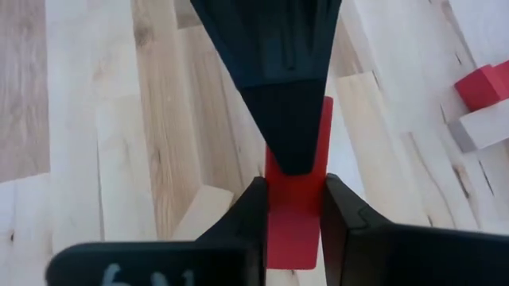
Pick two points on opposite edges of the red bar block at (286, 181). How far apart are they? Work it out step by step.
Actual size ≈ 2.1 cm
Edge pixels: (267, 179), (323, 185)
Apparent size = √((323 - 267)² + (185 - 179)²) = 56 px
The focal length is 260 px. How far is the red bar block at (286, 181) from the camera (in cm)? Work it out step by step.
Distance = focal length · actual size / apparent size = 260 · 2.1 / 56 = 9.8 cm
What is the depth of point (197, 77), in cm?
24.1
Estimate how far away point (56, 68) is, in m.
0.249
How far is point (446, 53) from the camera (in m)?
0.237
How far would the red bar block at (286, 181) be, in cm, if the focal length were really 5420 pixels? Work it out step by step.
Distance = focal length · actual size / apparent size = 5420 · 2.1 / 56 = 203.2 cm
